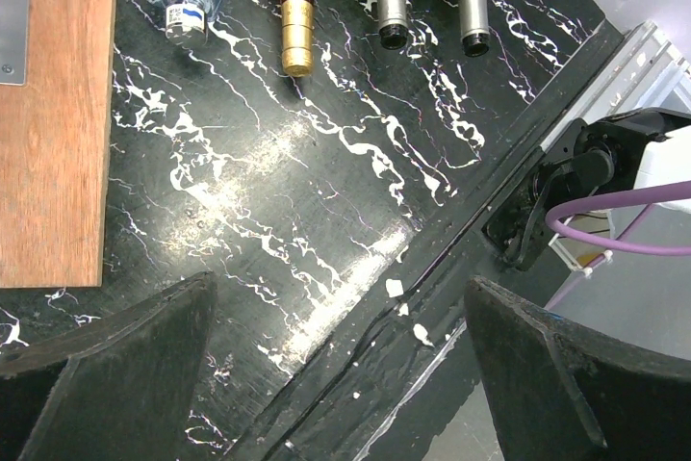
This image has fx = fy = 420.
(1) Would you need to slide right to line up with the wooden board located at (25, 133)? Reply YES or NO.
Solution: NO.
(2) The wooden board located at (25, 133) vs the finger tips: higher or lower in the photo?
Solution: Higher.
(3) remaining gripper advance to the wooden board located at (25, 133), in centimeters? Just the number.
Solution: 20.5
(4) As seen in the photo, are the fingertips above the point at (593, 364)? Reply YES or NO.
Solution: YES.
